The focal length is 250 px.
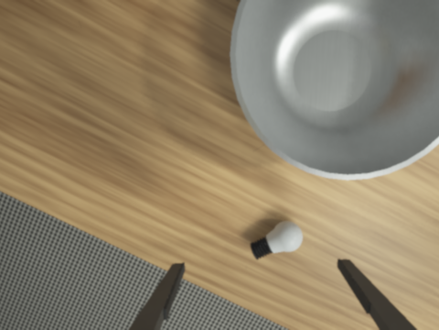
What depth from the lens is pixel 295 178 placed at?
19.1cm

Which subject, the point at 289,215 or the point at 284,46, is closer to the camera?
the point at 284,46

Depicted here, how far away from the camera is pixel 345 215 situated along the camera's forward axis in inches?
7.52

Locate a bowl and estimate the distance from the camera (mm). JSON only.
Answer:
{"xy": [356, 78], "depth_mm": 170}

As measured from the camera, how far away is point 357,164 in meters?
0.15

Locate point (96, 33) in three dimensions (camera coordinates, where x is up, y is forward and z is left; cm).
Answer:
(9.4, 19.4, 8.6)

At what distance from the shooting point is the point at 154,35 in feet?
0.62

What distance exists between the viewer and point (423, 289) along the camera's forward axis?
192 millimetres

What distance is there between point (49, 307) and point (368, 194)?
1363 mm

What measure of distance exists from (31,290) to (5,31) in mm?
1258

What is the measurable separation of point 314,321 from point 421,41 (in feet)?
0.73

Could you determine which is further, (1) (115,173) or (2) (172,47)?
(1) (115,173)

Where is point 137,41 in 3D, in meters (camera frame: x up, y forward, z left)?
(0.088, 0.191, 0.057)

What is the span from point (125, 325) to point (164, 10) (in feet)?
4.10

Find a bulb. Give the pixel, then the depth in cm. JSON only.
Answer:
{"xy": [278, 240], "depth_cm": 18.1}

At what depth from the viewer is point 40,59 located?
7.96 inches

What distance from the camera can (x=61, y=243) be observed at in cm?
107.6

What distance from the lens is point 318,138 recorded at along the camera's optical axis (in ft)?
0.56
